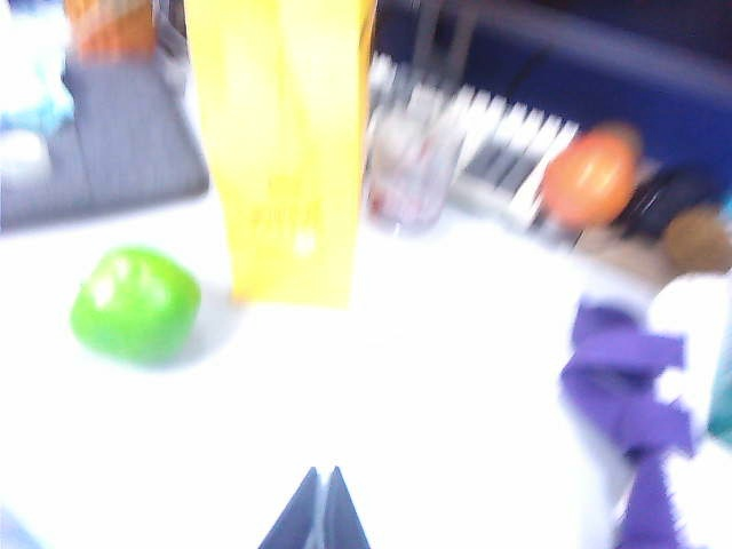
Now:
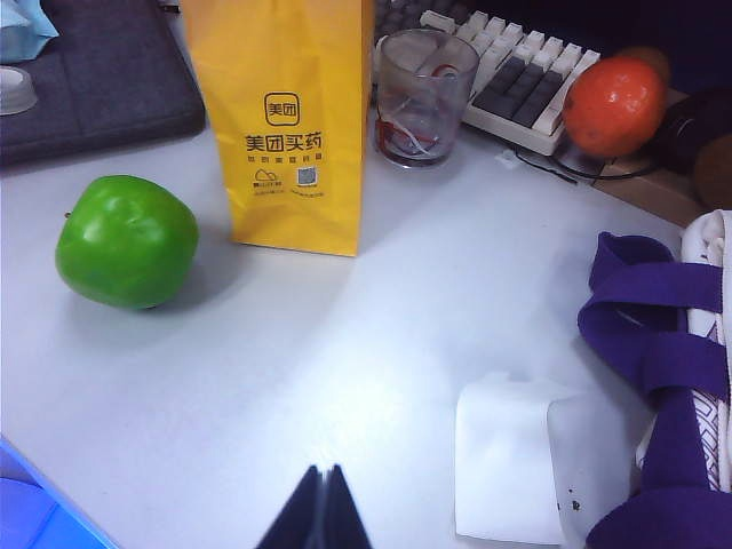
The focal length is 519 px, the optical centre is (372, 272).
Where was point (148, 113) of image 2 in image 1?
[156, 177]
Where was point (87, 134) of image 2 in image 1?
[98, 196]
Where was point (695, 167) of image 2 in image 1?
[665, 236]
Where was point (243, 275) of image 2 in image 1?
[241, 331]
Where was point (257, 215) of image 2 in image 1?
[258, 276]
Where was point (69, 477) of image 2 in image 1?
[69, 530]
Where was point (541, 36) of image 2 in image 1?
[522, 112]
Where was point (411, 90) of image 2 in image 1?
[402, 162]
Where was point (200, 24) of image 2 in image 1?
[215, 110]
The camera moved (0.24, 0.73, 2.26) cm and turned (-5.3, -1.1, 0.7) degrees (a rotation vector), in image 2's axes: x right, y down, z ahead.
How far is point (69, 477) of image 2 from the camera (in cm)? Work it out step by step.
Match in image 1: (69, 530)
Lens distortion: small
Without the rotation = (69, 530) rotated by (5.3, 1.1, -0.7) degrees = (97, 474)
Shift in x = 97 − 69 = 28 px
Pixels from centre = 97 − 372 = -275 px
Depth = (focal length × move right − pixels from centre × move ahead) / shift = (519 × 0.24 − (-275) × 2.26) / 28 = (124.56 − (-621.5)) / 28 = 746.06 / 28 = 26.6 cm
